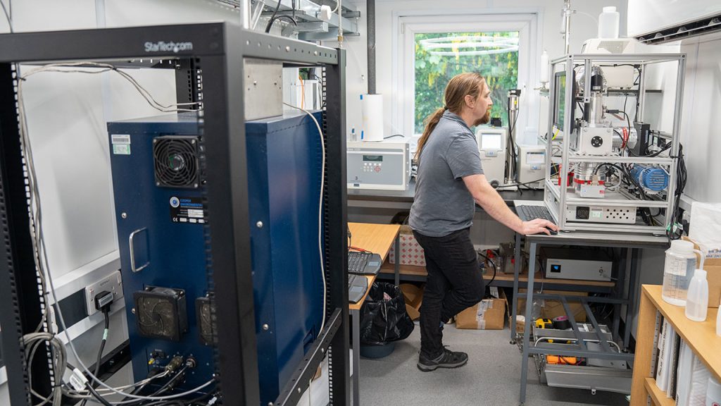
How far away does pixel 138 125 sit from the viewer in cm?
112

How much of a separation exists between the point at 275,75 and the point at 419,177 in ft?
4.88

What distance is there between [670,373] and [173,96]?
2006mm

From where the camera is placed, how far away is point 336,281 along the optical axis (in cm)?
145

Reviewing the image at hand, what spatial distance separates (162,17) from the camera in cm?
193

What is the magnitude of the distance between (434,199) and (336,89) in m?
1.28

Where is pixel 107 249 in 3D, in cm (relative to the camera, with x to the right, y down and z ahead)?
(-79, 14, 165)

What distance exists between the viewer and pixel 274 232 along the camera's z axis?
1104 mm

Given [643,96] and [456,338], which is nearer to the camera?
[643,96]

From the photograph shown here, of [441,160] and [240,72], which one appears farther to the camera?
[441,160]

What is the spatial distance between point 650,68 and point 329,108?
2390 mm

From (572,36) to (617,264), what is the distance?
162 centimetres

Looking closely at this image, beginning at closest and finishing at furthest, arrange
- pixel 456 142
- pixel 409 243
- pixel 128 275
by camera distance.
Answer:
pixel 128 275 → pixel 456 142 → pixel 409 243

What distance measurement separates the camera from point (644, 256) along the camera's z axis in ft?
9.53

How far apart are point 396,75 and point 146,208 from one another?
3.17 metres

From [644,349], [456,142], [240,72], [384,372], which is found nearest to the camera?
[240,72]

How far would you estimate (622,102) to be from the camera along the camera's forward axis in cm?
317

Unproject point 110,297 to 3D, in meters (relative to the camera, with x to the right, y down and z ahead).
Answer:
(-0.73, 0.28, 1.55)

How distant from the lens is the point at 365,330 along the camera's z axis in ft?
9.27

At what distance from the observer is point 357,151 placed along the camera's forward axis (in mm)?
3369

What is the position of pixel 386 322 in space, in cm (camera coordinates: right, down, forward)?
(14, 64, 284)

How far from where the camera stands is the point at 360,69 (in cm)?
407
